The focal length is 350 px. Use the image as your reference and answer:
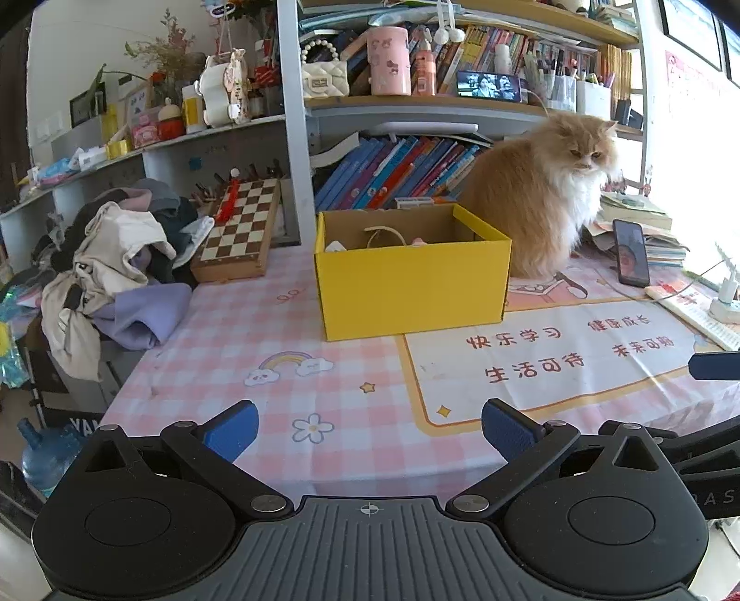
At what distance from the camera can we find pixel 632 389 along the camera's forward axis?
12.40 inches

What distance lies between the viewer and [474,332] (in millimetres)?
439

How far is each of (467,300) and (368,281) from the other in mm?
130

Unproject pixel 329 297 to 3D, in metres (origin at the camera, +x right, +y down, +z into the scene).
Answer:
(-0.049, -0.025, 0.406)

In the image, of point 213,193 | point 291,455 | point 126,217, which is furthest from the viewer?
point 213,193

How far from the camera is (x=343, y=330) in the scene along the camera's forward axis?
1.416 feet

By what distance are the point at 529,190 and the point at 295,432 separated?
532 mm

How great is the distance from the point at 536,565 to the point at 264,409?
0.333 meters

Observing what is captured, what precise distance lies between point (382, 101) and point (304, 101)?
169mm

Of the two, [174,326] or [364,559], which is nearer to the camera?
[364,559]

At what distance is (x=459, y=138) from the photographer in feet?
2.444

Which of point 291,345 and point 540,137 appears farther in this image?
point 540,137

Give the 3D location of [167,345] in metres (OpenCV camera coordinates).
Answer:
(-0.302, 0.039, 0.446)

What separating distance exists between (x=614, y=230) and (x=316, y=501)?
78.6 centimetres

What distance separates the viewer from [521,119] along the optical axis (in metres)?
0.746

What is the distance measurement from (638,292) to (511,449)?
626mm

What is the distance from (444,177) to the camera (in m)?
0.797

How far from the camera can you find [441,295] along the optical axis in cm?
41.8

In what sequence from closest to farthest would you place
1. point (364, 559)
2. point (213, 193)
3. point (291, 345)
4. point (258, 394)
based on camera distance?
point (364, 559) < point (258, 394) < point (291, 345) < point (213, 193)

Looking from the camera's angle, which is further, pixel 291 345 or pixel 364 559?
pixel 291 345

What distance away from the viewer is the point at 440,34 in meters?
0.512

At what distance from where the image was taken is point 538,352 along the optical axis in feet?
1.294

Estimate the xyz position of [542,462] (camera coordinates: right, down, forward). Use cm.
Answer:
(4.1, 3.4, 7.1)
